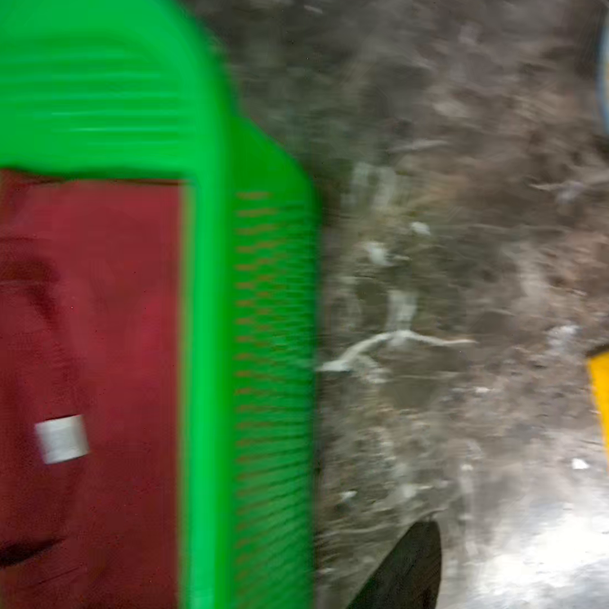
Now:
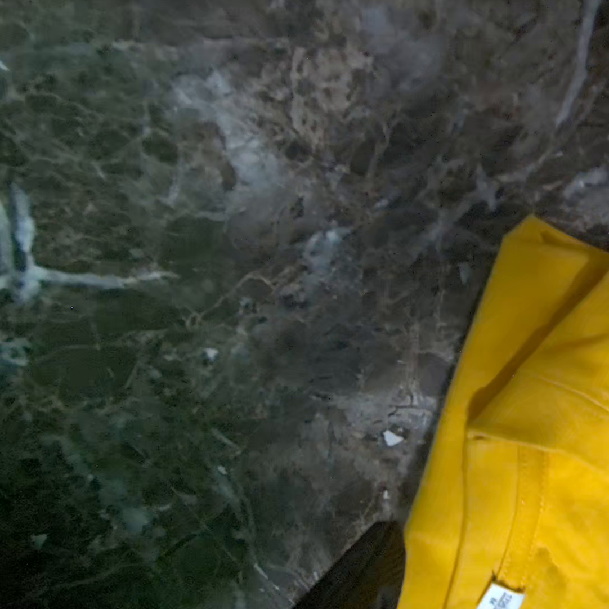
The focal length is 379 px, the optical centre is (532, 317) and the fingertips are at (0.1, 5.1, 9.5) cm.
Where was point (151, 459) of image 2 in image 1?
[427, 452]
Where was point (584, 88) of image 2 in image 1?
out of view
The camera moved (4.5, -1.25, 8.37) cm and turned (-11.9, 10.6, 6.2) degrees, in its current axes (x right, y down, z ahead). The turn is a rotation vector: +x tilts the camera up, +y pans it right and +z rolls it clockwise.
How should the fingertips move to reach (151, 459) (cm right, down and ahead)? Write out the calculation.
In image 1: (427, 452)
Lens distortion: small
With the camera's turn undone = (427, 452) rotated by (11.9, -10.6, -6.2) degrees = (366, 388)
Parallax in x = 366 - 151 = 215 px
Pixels from centre = 366 - 532 = -166 px
Depth = (focal length * move right - pixels from centre * move ahead) / parallax = (379 * 4.5 - (-166) * 8.37) / 215 = (1705.5 - (-1389.42)) / 215 = 3094.92 / 215 = 14.4 cm
Right of the camera ≈ -14.5 cm
Down from the camera ≈ 5.0 cm
From the fingertips = (right, down, depth) - fingertips = (-14.5, 5.0, 14.4) - (0.1, 5.1, 9.5) = (-14.6, -0.1, 4.9) cm
Between the fingers? no
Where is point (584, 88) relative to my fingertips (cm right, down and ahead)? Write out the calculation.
In image 1: out of view, so can't triangulate
Depth by eye ≈ 11.6 cm
Right of the camera ≈ 1.6 cm
Down from the camera ≈ -6.6 cm
From the fingertips = (right, down, depth) - fingertips = (1.6, -6.6, 11.6) - (0.1, 5.1, 9.5) = (1.5, -11.7, 2.1) cm
Between the fingers? no
